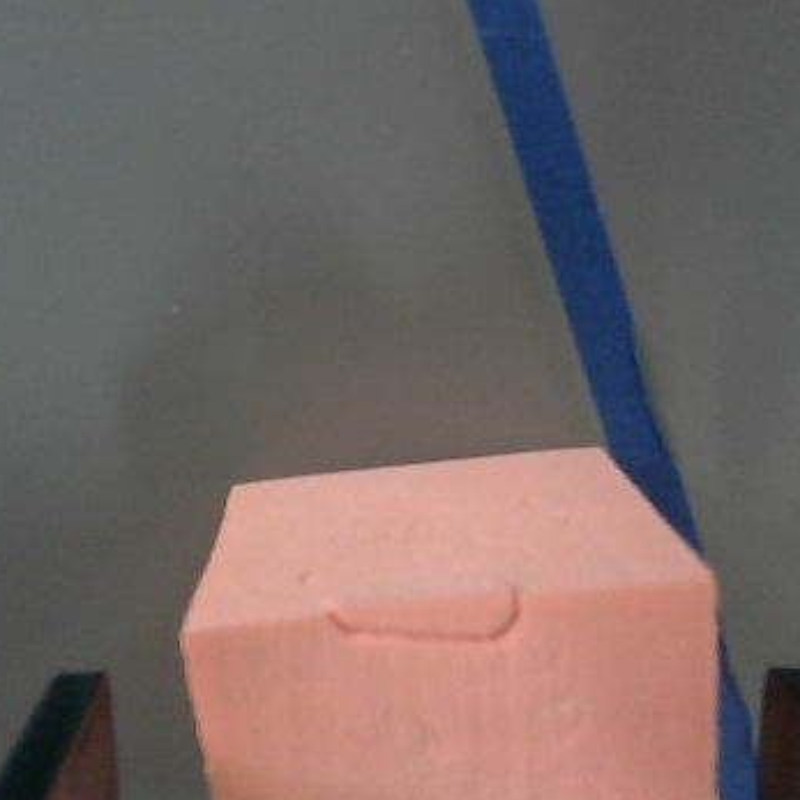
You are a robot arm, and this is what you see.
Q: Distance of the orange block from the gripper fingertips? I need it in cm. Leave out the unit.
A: 4.0
